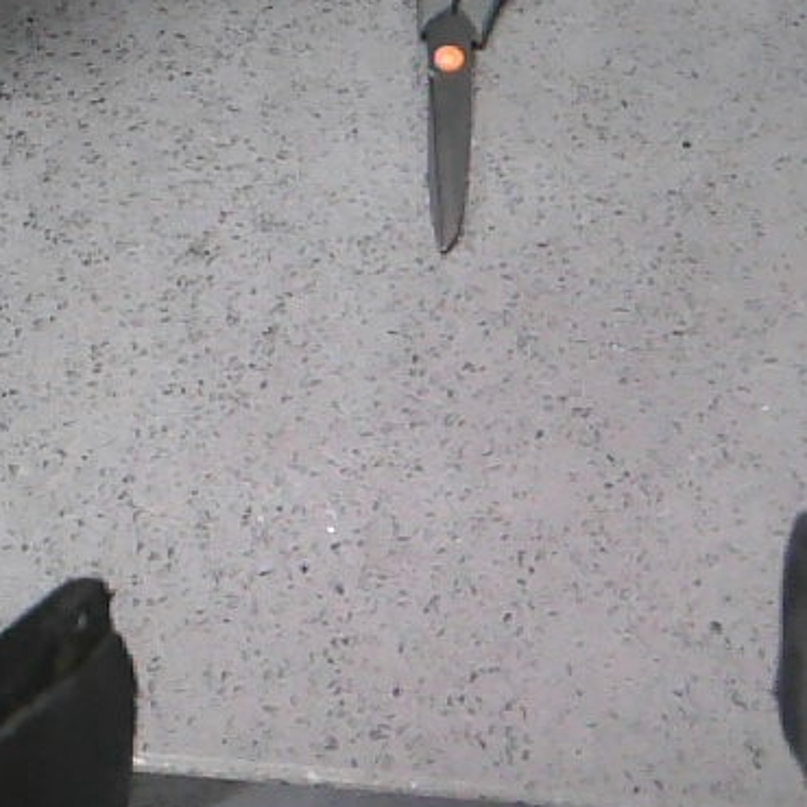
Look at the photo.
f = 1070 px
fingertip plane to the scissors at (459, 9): 30.3cm
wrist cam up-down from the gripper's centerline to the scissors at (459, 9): 5.1cm up
